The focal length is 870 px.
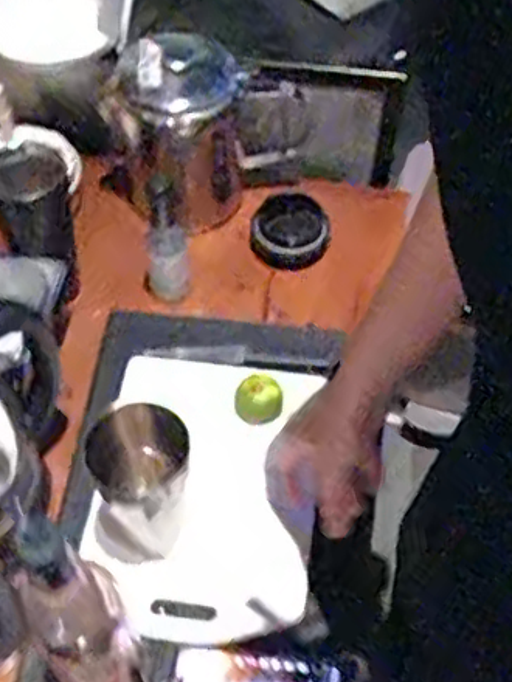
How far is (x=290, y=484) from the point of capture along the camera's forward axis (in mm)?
760

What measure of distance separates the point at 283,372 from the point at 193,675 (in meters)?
0.311

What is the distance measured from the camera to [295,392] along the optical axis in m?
0.874

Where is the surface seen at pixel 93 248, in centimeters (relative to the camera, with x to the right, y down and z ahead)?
(-18.1, -10.2, 97.5)

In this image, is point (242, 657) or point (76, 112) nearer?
point (242, 657)

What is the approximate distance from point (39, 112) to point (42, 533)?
0.658 m

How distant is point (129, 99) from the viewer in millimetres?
933

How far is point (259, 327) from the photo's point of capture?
93.5 centimetres

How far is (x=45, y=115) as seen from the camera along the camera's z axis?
1040mm

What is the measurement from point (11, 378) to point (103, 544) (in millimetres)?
177

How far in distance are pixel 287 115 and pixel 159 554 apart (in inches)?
19.99

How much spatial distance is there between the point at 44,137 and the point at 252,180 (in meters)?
0.249

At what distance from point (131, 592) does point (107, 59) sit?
0.563 m

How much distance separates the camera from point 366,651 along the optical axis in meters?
0.762

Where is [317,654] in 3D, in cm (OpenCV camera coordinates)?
(5.4, 27.8, 75.4)

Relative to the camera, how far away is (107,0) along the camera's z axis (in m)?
1.002

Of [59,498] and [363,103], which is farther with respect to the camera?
[363,103]

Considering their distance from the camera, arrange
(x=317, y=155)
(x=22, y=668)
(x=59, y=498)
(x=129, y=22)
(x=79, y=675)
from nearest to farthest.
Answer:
(x=79, y=675), (x=22, y=668), (x=59, y=498), (x=129, y=22), (x=317, y=155)

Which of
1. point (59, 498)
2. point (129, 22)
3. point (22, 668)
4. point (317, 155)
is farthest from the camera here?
point (317, 155)

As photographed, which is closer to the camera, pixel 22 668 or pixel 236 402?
pixel 22 668

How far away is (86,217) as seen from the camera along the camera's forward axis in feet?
3.273

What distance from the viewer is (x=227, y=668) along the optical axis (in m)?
0.728

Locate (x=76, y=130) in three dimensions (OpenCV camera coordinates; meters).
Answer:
(-0.213, -0.248, 1.047)
